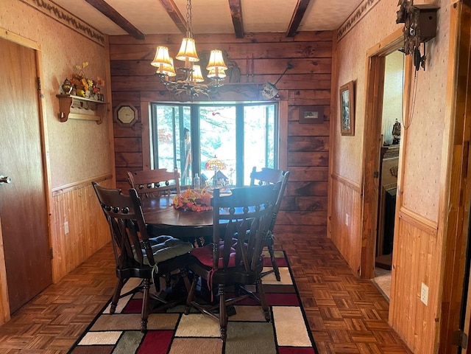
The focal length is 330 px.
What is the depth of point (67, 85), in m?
2.953
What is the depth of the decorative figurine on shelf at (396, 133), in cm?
329.3
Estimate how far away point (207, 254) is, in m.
2.162
